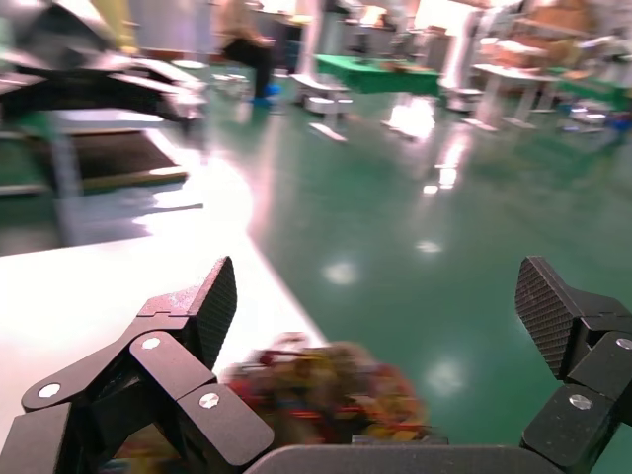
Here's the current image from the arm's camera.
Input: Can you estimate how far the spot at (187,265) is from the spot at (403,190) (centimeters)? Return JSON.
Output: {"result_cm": 239}
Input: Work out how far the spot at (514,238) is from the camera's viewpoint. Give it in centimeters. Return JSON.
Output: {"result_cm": 273}
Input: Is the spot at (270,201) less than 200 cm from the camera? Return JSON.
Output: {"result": false}
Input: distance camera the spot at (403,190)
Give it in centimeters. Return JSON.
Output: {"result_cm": 318}
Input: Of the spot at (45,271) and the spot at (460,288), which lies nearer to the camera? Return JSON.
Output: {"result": "spot at (45,271)"}
